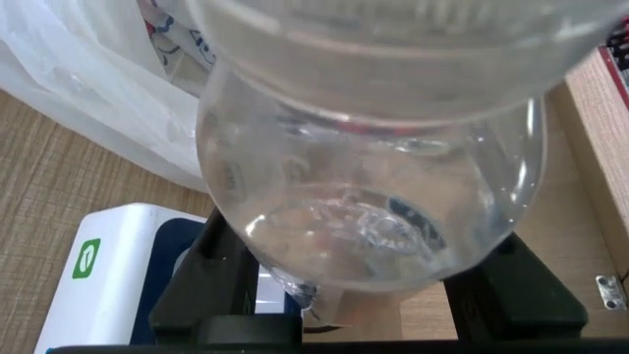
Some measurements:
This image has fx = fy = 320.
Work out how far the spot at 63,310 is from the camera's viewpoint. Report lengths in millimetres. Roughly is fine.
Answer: roughly 140 millimeters
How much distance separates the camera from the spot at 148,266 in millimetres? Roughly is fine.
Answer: roughly 139 millimeters
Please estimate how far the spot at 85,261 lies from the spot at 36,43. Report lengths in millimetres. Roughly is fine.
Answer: roughly 97 millimeters
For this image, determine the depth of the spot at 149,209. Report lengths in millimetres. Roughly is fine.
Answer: roughly 147 millimeters
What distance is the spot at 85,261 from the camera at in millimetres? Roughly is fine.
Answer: roughly 147 millimeters
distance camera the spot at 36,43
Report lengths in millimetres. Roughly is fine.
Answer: roughly 133 millimeters
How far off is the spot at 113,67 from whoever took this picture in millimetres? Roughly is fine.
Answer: roughly 141 millimeters
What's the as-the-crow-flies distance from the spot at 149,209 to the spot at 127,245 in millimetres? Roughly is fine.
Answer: roughly 18 millimeters
